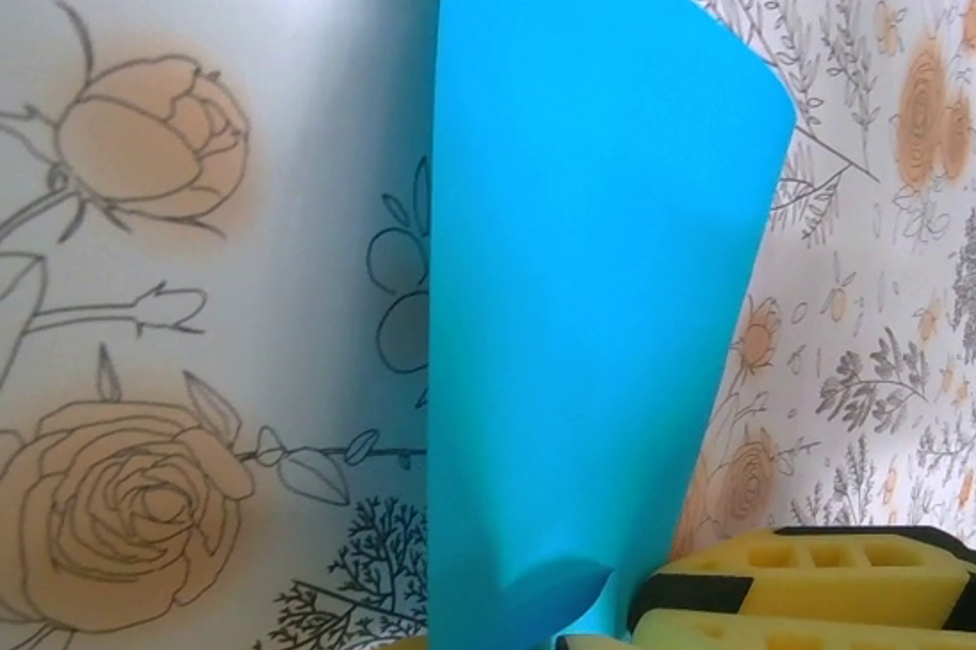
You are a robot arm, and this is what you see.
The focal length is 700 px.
open gripper how much for the peach rose at (107, 526)?
(1) 2.6 cm
(2) 1.3 cm
Answer: (1) 2.6 cm
Find the distance between the peach rose at (107, 526) and the camera.
(1) 7.4 cm
(2) 11.0 cm
Answer: (1) 7.4 cm
